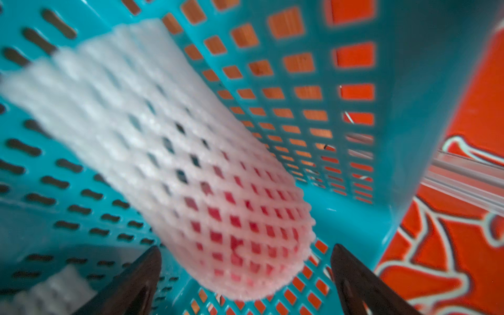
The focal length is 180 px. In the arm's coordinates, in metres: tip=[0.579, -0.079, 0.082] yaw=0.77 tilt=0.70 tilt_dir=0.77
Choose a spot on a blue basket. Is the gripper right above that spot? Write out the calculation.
Blue basket: pixel (69, 221)
Going straight down, the gripper lands at: (247, 254)
Gap right in the image ≈ -0.068 m
Gap up in the image ≈ 0.017 m
Image right, in the arm's axes = (cos(yaw), sin(yaw)) = (cos(0.77), sin(0.77)) = (0.718, 0.696)
Image up, in the arm's axes = (-sin(yaw), cos(yaw)) = (-0.696, 0.718)
Move = gap right × image right + gap up × image up = -0.068 × (0.718, 0.696) + 0.017 × (-0.696, 0.718) = (-0.061, -0.035) m
Target = tip + move = (0.579, -0.079) + (-0.061, -0.035) = (0.518, -0.114) m
Distance to move = √((-0.061)² + (-0.035)²) = 0.070 m
Lined up (within 0.02 m)? 0.070 ≥ 0.02, so no
